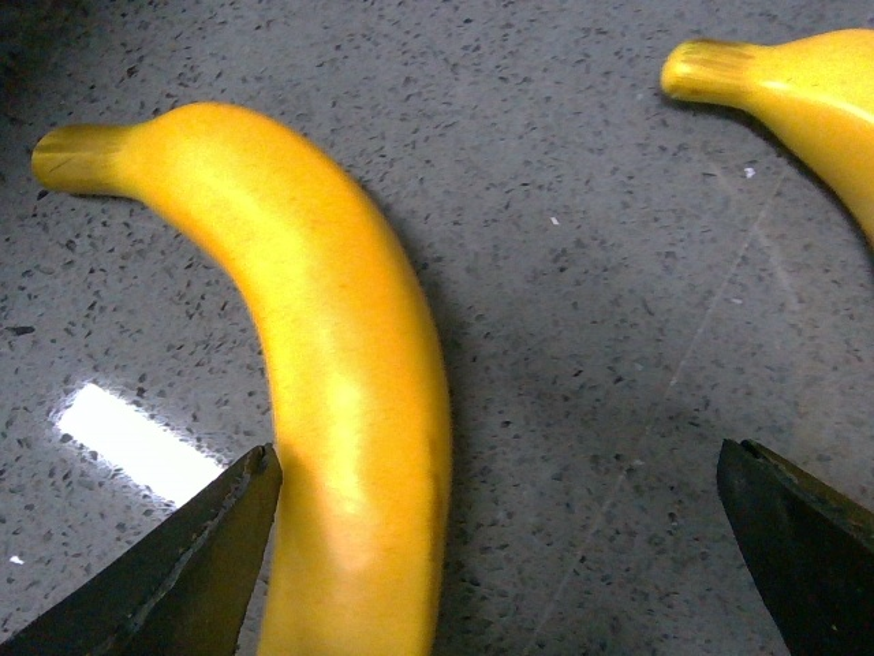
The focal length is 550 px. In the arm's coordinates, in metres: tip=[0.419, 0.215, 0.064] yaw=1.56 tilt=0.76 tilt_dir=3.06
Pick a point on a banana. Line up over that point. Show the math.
Banana: at (320, 269)
Going straight down, the gripper lands at: (454, 458)
Gap right in the picture ≈ -0.032 m
Gap up in the picture ≈ 0.038 m
Picture right, in the arm's axes = (cos(yaw), sin(yaw)) = (cos(1.56), sin(1.56)) = (0.011, 1.000)
Picture up, in the arm's axes = (-sin(yaw), cos(yaw)) = (-1.000, 0.011)
Move = gap right * picture right + gap up * picture up = -0.032 * (0.011, 1.000) + 0.038 * (-1.000, 0.011) = (-0.038, -0.032) m
New position = tip + move = (0.419, 0.215) + (-0.038, -0.032) = (0.381, 0.183) m
Length of the move = sqrt((-0.038)^2 + (-0.032)^2) = 0.050 m
Already lined up (within 0.02 m)? 0.050 >= 0.02, so no
